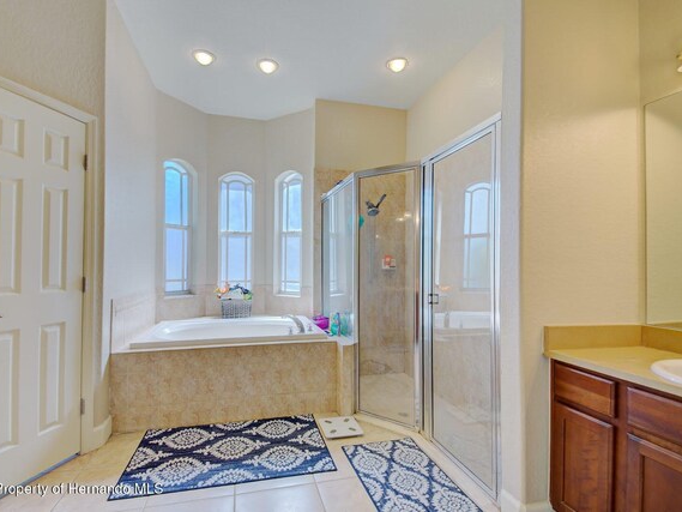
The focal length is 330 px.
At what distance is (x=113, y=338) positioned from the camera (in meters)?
2.23

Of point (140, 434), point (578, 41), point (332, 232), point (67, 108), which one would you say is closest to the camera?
point (578, 41)

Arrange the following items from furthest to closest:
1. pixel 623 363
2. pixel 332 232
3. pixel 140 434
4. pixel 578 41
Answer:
pixel 332 232 → pixel 140 434 → pixel 578 41 → pixel 623 363

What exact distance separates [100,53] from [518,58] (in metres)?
2.42

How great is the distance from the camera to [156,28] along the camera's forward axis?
7.60 ft

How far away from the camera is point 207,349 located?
237cm

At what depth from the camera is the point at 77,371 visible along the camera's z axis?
6.37 ft

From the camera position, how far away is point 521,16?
58.9 inches

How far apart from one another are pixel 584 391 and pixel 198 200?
12.2 ft

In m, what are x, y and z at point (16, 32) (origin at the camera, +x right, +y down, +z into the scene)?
(-1.71, -1.17, 1.66)

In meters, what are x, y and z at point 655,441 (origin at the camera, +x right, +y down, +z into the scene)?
(1.04, 0.62, 1.13)

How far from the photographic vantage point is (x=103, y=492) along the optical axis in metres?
1.65

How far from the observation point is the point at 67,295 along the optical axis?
1.88 m

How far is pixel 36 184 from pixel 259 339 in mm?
1652

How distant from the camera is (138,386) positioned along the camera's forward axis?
225 centimetres

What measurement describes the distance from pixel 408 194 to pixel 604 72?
1.26 m

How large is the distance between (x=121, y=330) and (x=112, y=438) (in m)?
0.72

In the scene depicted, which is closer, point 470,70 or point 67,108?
point 67,108

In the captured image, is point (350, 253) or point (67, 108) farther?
point (350, 253)

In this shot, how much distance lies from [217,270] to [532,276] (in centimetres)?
325

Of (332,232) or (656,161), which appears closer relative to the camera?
(656,161)

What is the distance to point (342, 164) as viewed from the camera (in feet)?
11.4

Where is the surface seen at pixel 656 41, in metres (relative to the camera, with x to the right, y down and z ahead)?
(1.44, -0.98, 1.56)
